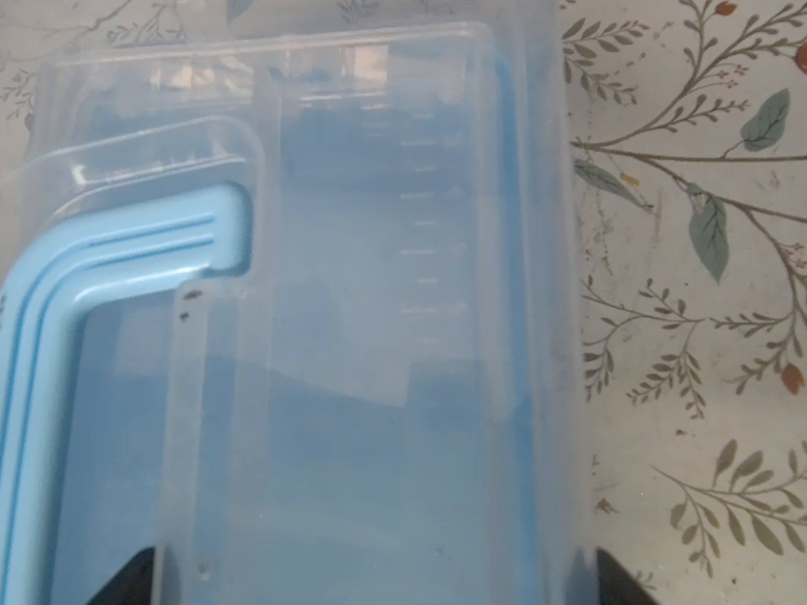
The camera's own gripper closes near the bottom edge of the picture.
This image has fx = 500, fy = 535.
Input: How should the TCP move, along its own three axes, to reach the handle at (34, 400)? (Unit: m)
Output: left 0.07 / up 0.02 / forward 0.02
